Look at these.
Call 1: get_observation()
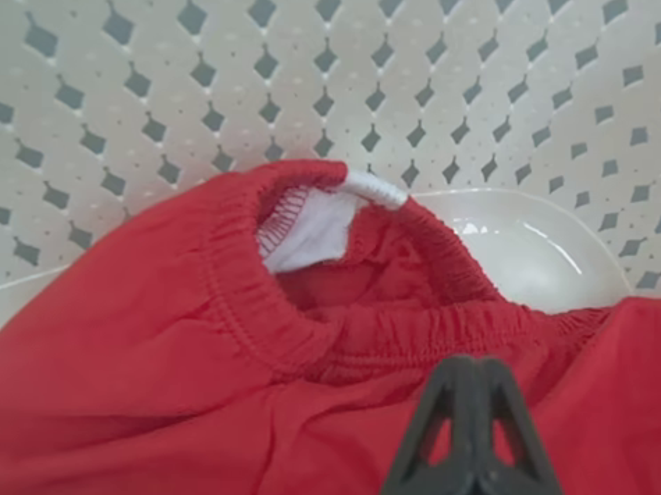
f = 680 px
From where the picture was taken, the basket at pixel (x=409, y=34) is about 0.160 metres away.
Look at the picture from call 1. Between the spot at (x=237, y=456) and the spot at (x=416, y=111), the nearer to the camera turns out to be the spot at (x=237, y=456).
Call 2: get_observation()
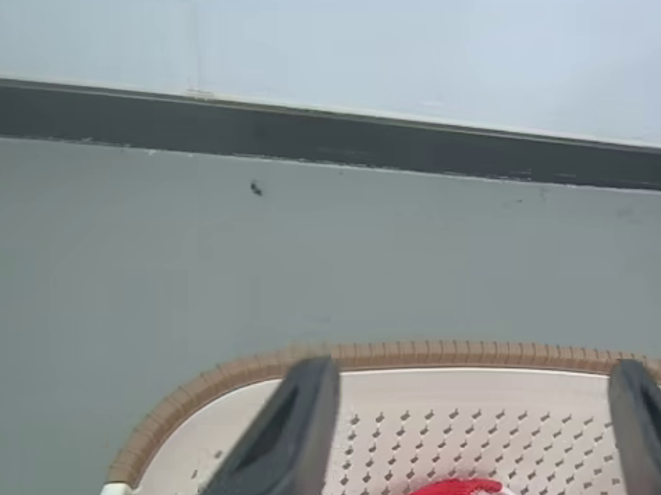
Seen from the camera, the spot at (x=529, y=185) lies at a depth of 0.585 metres.
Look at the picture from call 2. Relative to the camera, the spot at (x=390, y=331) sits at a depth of 0.482 metres.
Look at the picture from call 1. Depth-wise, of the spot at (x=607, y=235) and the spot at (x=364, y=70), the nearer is the spot at (x=364, y=70).
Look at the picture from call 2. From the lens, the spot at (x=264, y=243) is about 0.524 metres away.
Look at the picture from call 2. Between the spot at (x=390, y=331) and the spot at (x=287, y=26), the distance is 0.219 metres.
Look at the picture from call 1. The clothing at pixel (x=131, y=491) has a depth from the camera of 0.153 metres.
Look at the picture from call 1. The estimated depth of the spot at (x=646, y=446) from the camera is 0.153 metres.
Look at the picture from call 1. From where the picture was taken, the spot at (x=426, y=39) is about 0.162 metres away.
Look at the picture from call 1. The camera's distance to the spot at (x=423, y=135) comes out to 0.193 metres.
